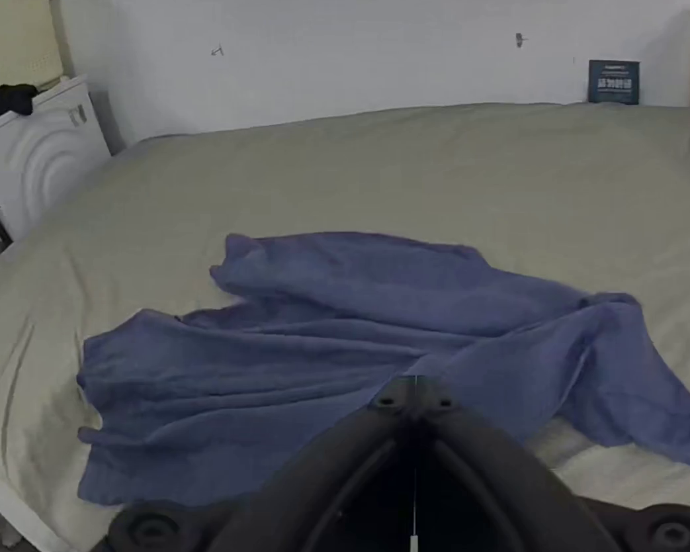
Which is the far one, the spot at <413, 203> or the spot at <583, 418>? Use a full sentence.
Ranking the spot at <413, 203> and the spot at <583, 418> by depth, the farther comes out as the spot at <413, 203>.
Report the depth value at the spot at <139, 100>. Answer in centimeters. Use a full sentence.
Along the camera's viewing axis, the spot at <139, 100> is 129.3 centimeters out.
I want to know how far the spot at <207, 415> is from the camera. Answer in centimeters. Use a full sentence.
Measured from the camera, the spot at <207, 415> is 35.0 centimeters away.
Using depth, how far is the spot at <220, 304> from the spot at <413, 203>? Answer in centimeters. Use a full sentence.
The direct distance between the spot at <220, 304> and the spot at <413, 203> works out to 32.6 centimeters.
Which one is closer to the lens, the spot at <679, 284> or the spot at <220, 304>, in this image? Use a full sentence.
Out of the spot at <679, 284> and the spot at <220, 304>, closest to the camera is the spot at <679, 284>.
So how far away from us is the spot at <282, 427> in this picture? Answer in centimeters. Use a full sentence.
From the look of it, the spot at <282, 427> is 33.2 centimeters from the camera.
